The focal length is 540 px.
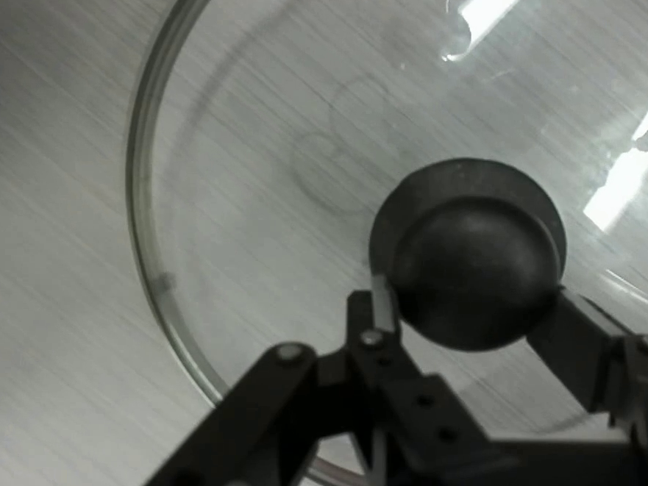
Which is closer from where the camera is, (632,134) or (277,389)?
(277,389)

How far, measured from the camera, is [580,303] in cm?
14.2

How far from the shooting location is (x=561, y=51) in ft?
0.66

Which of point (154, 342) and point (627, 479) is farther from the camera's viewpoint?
point (154, 342)

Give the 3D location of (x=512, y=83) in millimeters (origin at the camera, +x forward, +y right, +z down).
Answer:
(207, 74, -63)

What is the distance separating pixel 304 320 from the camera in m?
0.26

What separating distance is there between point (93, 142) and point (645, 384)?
0.24 metres

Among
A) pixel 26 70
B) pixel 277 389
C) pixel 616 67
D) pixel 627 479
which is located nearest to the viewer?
pixel 627 479

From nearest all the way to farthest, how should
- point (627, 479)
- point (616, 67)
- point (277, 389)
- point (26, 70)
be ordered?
1. point (627, 479)
2. point (277, 389)
3. point (616, 67)
4. point (26, 70)

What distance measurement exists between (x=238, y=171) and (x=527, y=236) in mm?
137

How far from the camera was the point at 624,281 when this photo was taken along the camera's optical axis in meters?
0.22

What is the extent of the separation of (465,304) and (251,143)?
12.7 centimetres

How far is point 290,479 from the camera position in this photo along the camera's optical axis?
0.11 m

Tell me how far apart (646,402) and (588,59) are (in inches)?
5.94

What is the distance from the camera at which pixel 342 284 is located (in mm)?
247

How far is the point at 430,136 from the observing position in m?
0.22

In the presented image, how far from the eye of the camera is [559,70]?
20.2 centimetres

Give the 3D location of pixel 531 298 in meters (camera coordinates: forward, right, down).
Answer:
(0.154, 0.061, 0.016)

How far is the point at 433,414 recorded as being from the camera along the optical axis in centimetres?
9.2

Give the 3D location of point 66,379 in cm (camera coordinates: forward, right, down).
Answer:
(30.1, -13.8, 7.3)

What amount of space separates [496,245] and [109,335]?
0.700 feet

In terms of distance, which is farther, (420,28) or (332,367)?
(420,28)

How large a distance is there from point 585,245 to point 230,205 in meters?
0.16
